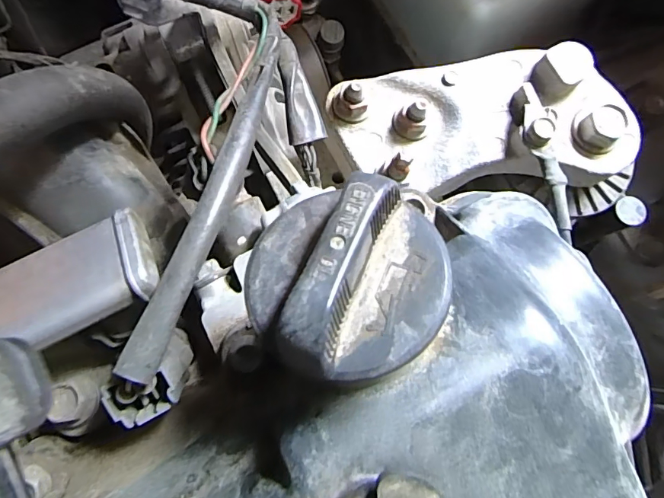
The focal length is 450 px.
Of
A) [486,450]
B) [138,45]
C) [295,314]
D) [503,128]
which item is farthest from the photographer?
[138,45]

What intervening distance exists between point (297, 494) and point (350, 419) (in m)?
0.021

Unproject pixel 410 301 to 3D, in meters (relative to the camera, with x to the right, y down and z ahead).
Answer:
(0.017, 0.012, 0.098)

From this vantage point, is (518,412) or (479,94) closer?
(518,412)

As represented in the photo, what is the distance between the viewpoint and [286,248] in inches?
4.27

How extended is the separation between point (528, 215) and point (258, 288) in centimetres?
9.5

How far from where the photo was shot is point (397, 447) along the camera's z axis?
10.7 centimetres

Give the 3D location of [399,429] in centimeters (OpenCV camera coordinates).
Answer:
(1.6, 4.4, 10.8)

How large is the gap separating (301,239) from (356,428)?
0.158ft

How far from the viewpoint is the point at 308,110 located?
0.582 ft

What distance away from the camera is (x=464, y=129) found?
212 millimetres

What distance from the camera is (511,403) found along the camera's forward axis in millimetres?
110

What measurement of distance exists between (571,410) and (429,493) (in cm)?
4.3

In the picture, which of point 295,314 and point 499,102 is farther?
point 499,102

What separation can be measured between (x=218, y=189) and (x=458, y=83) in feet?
0.456

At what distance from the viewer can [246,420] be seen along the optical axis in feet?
0.426

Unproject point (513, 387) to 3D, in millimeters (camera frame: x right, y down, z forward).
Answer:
(45, 34, 111)

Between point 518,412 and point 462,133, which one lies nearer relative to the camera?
point 518,412

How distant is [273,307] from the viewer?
101mm

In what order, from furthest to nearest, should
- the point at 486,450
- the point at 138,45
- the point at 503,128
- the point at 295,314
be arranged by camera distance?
the point at 138,45, the point at 503,128, the point at 486,450, the point at 295,314

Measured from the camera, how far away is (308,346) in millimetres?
85

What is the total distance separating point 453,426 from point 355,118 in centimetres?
15.2

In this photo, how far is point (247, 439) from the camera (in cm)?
12.8
